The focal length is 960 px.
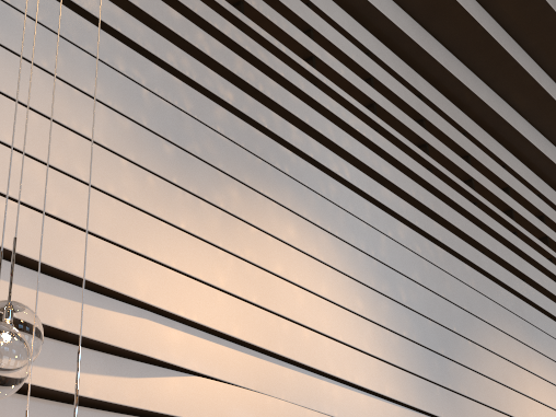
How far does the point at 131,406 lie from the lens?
3.32 m

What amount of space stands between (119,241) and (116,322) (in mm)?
290

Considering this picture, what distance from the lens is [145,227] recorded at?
3.54m

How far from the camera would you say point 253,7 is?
4.80m

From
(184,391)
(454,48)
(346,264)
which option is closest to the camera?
(184,391)

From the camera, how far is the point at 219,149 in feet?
13.4

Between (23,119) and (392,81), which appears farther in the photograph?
(392,81)

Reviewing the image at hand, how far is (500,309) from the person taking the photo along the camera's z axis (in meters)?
5.99

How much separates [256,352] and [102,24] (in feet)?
4.70

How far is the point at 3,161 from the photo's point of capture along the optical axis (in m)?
3.09

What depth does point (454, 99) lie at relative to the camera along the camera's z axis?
21.5 feet

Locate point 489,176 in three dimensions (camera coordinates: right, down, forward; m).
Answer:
(1.48, -0.22, 6.80)

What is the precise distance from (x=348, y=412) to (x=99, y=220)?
5.21ft

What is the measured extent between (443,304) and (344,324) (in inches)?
43.3

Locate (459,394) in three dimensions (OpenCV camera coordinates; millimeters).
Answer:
(985, 1014, 5230)

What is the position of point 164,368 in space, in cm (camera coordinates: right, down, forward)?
(-41, 58, 348)

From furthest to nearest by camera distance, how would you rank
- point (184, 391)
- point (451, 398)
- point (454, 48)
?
point (454, 48)
point (451, 398)
point (184, 391)

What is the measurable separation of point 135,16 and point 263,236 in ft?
3.48

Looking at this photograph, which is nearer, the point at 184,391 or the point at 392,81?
the point at 184,391

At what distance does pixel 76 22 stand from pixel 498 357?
338 cm

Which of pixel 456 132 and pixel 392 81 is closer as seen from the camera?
pixel 392 81

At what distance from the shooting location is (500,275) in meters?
6.16

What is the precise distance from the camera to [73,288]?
3.22m
